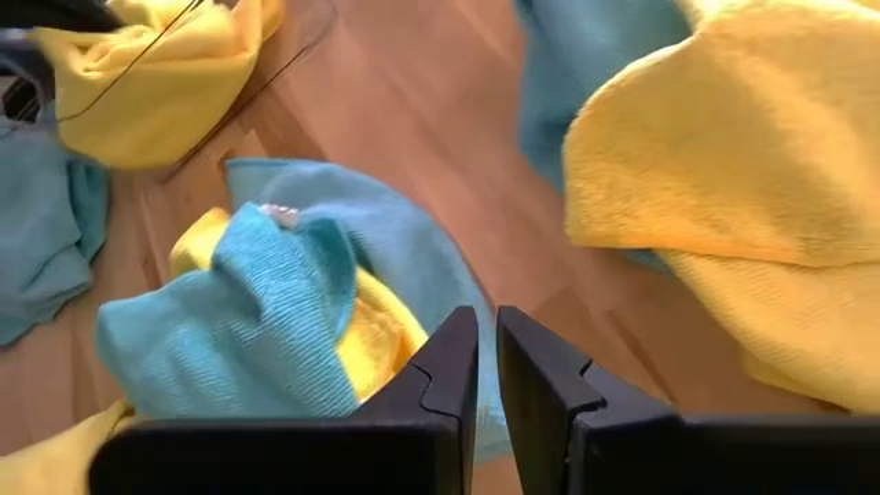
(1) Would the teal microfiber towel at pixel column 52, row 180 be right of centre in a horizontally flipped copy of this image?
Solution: yes
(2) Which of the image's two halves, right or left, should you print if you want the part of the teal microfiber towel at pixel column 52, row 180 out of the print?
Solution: right
